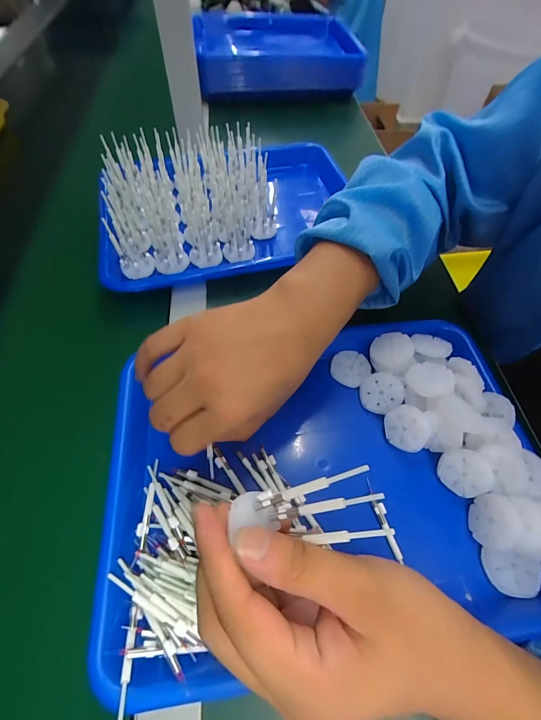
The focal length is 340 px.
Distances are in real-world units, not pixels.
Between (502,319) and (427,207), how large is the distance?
5.63 inches

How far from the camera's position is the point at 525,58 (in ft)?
6.086

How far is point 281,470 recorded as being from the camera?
0.913ft

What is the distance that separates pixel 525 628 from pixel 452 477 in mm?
96

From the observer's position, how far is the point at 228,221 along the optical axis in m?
0.418

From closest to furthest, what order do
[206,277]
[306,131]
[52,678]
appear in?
[206,277], [52,678], [306,131]

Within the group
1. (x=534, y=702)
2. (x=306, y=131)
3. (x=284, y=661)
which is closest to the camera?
(x=284, y=661)

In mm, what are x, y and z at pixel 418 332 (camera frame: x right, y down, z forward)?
(147, -28, 336)

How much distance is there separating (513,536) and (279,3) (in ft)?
4.216

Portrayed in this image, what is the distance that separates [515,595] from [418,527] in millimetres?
70

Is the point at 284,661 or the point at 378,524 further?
the point at 378,524

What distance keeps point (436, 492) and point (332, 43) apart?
0.945 meters

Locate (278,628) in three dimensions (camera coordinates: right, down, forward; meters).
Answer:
(0.003, 0.114, 0.143)

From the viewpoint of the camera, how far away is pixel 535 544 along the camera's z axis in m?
0.226

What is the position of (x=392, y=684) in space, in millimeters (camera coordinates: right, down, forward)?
(50, 132, 137)

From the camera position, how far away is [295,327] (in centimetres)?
23.6

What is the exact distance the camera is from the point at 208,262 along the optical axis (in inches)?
15.98

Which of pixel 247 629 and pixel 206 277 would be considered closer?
pixel 247 629

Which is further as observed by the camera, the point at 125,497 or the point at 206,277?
the point at 206,277

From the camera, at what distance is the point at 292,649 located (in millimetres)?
139

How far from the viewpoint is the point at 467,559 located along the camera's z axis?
0.818 ft

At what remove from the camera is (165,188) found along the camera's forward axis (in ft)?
1.403

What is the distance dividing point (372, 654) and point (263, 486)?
0.140m
